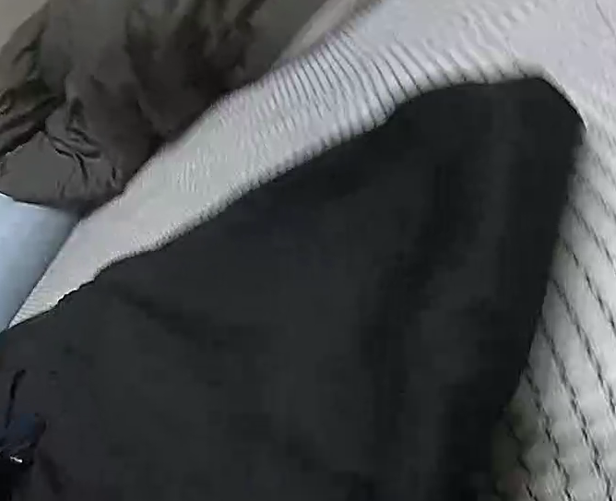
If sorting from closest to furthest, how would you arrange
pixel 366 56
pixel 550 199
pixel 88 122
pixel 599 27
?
pixel 550 199 → pixel 599 27 → pixel 366 56 → pixel 88 122

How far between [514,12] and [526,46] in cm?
5.8

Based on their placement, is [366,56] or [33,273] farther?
[33,273]

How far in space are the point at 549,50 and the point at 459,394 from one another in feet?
0.682

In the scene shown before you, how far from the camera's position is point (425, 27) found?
0.397 m

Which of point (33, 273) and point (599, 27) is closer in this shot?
point (599, 27)

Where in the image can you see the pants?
(283, 366)

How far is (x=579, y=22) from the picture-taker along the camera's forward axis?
26.1 centimetres

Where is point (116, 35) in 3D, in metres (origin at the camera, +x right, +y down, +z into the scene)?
(-0.241, -0.270, 0.641)

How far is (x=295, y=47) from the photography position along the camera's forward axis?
580 millimetres

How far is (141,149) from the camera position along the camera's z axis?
0.749m

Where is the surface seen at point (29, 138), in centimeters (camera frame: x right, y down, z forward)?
(-46.3, -19.9, 85.2)

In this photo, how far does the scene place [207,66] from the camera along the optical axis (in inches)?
25.35

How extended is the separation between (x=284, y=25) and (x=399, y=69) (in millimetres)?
270

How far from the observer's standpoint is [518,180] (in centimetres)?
17.3

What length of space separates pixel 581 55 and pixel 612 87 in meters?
0.039

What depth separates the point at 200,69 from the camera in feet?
2.123

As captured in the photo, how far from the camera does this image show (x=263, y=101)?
0.543 metres
